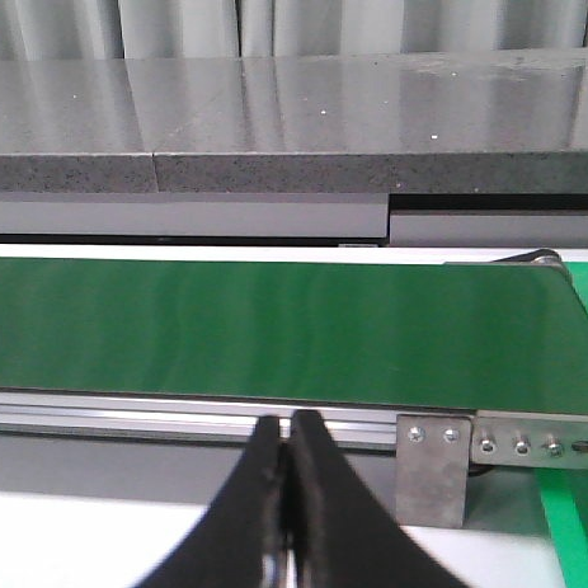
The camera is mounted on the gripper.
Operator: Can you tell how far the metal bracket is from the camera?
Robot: Approximately 29.4 centimeters.
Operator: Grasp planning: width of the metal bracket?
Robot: Approximately 3.3 centimeters.
